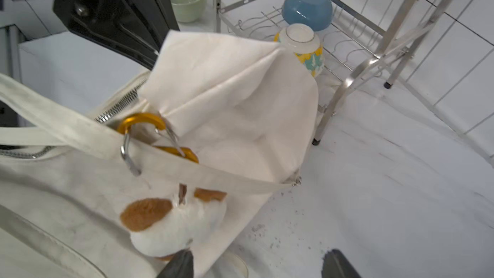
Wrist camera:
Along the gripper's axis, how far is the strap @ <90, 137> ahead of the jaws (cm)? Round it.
about 3 cm
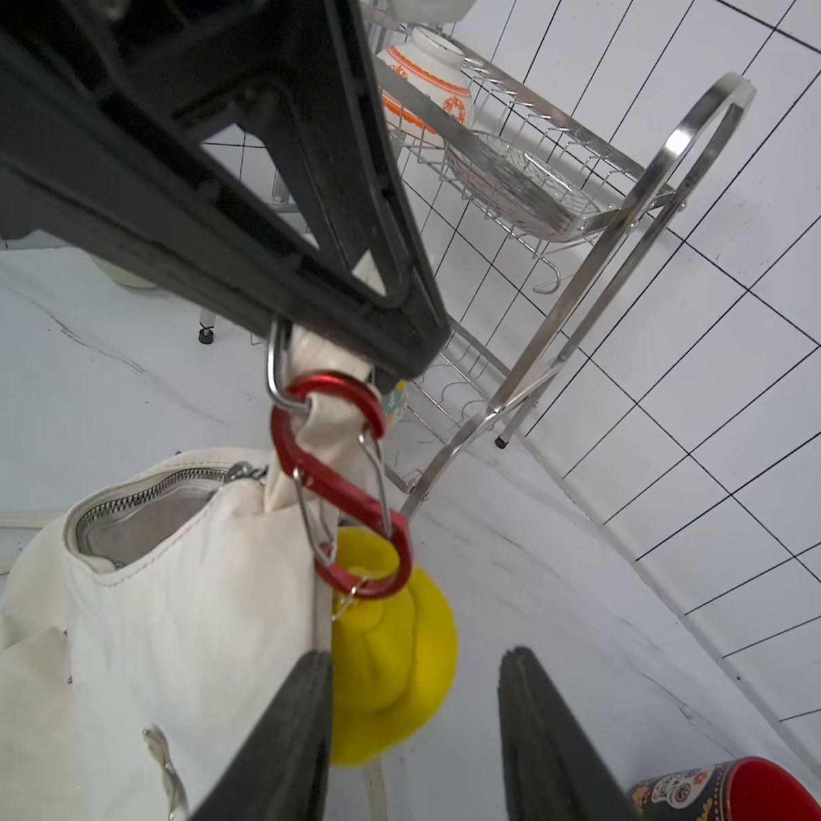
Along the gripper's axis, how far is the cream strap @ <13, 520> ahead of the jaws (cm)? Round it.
about 22 cm
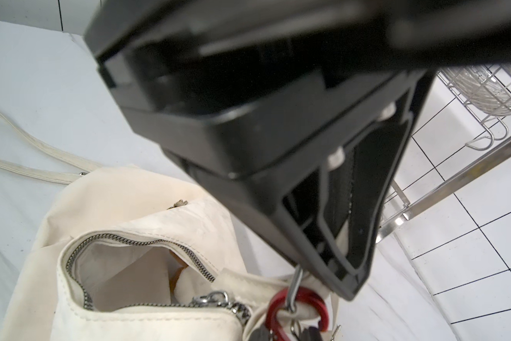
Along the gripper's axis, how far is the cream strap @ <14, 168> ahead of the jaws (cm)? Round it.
about 21 cm
